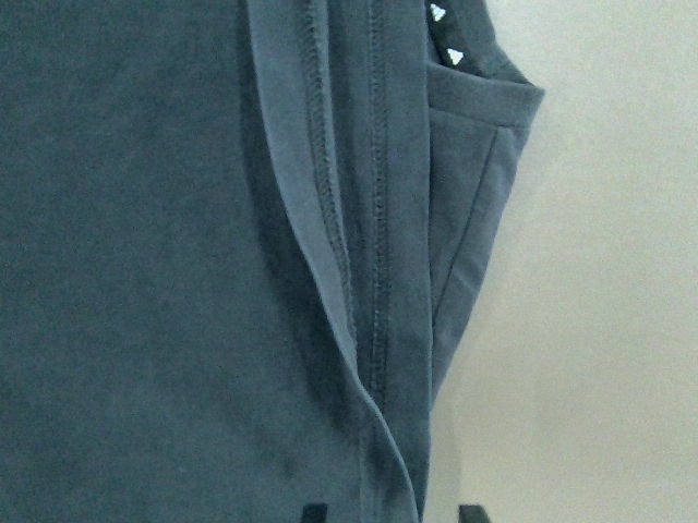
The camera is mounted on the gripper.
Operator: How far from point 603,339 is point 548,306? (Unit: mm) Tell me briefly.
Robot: Straight-line distance, point 548,306 to point 603,339: 28 millimeters.
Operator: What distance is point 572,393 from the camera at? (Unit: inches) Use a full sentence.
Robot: The estimated depth of point 572,393 from the camera is 7.9 inches.
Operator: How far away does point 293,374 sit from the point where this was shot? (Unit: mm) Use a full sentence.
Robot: The distance between the lens and point 293,374 is 176 millimeters.
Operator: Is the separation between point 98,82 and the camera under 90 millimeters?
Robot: No
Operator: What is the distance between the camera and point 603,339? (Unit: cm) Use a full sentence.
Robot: The z-distance from the camera to point 603,339 is 20.4 centimeters.
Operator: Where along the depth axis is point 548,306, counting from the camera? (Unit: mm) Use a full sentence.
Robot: In this image, the depth of point 548,306 is roughly 201 millimeters.
